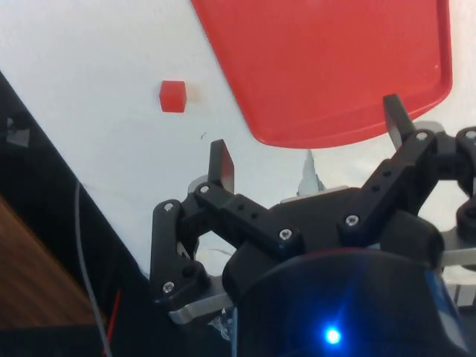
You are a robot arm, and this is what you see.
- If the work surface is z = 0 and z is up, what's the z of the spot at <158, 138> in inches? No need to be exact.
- 0 inches
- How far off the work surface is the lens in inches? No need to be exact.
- 19 inches
